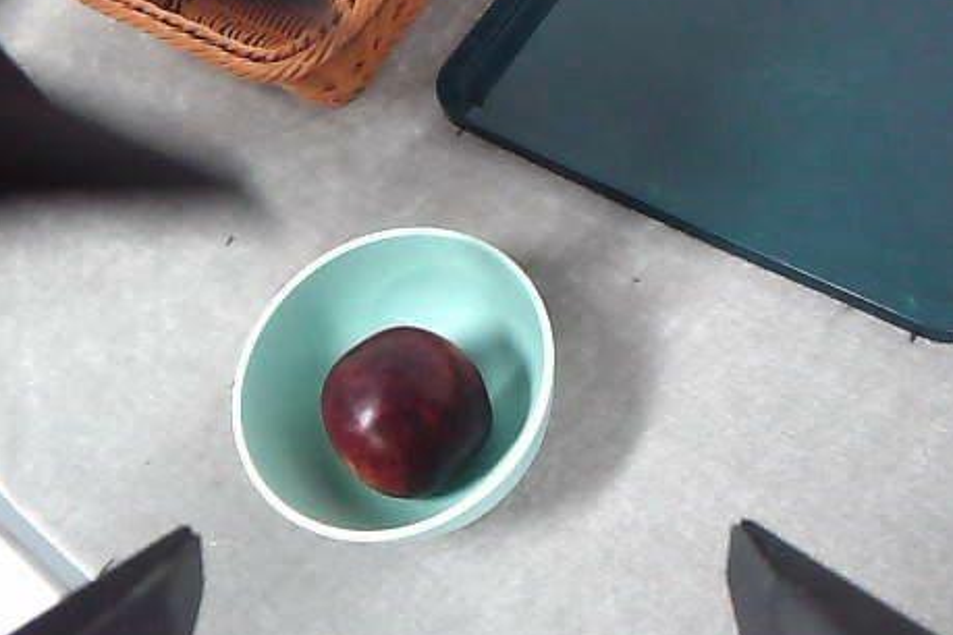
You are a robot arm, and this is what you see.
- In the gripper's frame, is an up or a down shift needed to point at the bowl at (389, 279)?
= down
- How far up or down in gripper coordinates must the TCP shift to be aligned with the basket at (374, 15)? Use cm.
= up: 5
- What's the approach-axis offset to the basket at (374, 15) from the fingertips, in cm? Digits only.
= 35
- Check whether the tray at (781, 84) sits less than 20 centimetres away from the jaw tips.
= No.
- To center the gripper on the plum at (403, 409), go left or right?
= left
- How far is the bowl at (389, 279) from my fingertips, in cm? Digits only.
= 26
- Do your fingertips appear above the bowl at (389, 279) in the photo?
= No.
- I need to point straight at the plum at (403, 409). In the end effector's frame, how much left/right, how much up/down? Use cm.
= left: 2 / down: 7
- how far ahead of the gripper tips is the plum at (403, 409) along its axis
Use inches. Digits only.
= 7
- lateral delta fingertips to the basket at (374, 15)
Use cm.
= left: 4
